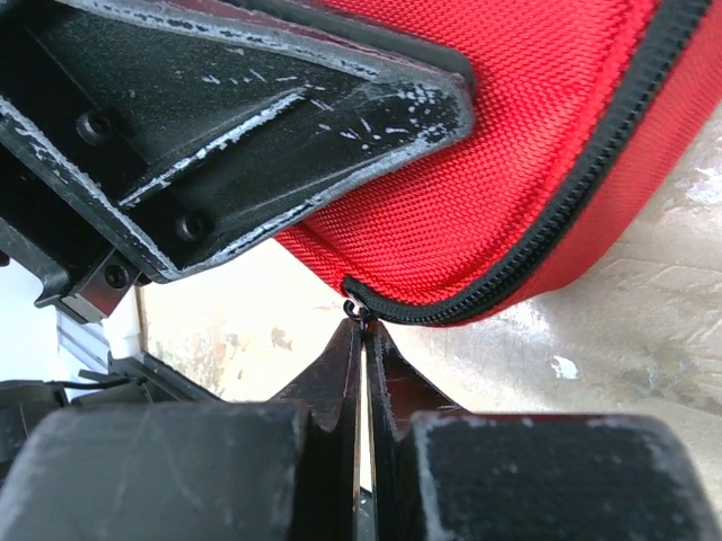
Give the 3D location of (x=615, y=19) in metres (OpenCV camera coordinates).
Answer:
(0.047, -0.049, 0.083)

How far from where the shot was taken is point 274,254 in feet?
0.959

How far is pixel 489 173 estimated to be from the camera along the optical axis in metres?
0.099

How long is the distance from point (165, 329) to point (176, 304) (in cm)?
3.5

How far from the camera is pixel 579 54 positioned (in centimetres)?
8.6

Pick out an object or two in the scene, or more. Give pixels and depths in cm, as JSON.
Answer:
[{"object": "zipper", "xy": [565, 214], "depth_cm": 9.3}]

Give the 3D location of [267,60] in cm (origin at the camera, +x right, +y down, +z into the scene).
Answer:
(-2.0, -4.2, 8.4)

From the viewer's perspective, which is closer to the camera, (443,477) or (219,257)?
(443,477)

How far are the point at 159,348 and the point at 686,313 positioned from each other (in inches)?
16.19

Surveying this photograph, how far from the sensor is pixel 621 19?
0.272ft

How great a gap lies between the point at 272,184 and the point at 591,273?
0.419ft

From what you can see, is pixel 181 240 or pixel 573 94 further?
pixel 181 240

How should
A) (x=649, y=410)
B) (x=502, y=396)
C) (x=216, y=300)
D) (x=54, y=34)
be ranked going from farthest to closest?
(x=216, y=300) > (x=502, y=396) > (x=649, y=410) > (x=54, y=34)

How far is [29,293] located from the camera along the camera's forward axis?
0.573 m

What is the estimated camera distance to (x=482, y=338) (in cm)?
20.1

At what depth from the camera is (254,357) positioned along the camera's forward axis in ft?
1.044

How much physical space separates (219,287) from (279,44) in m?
0.279

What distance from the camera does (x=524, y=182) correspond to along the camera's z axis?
95 millimetres
